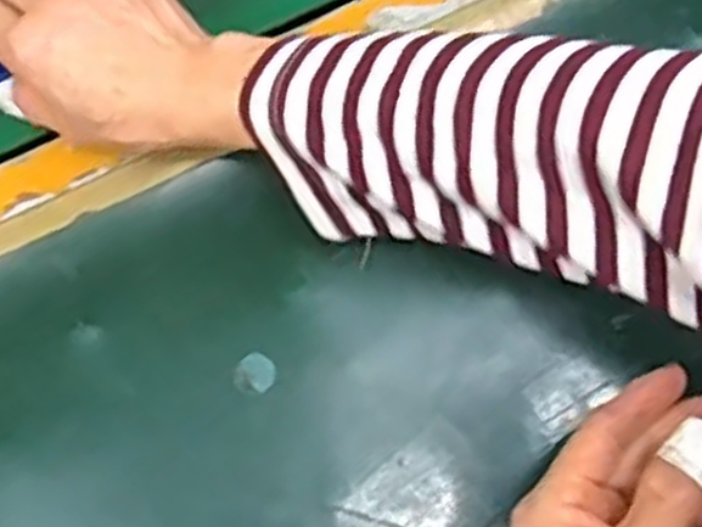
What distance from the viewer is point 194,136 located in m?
0.41

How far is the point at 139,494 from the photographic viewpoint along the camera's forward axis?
423mm

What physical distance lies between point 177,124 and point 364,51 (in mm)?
87

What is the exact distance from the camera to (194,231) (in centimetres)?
43.9

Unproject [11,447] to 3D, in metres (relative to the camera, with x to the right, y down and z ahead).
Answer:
(-0.136, 0.074, 0.434)

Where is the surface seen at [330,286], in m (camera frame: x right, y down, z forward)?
(-0.007, 0.009, 0.428)

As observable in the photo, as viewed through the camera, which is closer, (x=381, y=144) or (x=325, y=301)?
(x=381, y=144)

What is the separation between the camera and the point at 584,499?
333 mm

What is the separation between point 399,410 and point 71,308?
14.8 cm

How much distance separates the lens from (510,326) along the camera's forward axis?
419mm

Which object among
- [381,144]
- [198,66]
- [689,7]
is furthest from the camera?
[689,7]

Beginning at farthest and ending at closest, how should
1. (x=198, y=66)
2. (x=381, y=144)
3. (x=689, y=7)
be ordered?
(x=689, y=7) > (x=198, y=66) > (x=381, y=144)

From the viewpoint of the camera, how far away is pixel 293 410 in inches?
16.72

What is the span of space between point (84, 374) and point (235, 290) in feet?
0.23

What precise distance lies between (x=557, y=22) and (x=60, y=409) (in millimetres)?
280

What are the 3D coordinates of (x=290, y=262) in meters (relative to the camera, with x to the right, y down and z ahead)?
(-0.024, -0.001, 0.431)

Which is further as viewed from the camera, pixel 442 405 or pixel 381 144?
pixel 442 405

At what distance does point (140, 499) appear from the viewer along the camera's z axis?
16.62 inches

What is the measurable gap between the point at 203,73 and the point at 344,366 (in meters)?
0.14

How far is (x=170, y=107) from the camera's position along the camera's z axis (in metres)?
0.41

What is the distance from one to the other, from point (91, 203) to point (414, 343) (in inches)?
6.10

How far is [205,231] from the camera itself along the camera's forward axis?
439mm
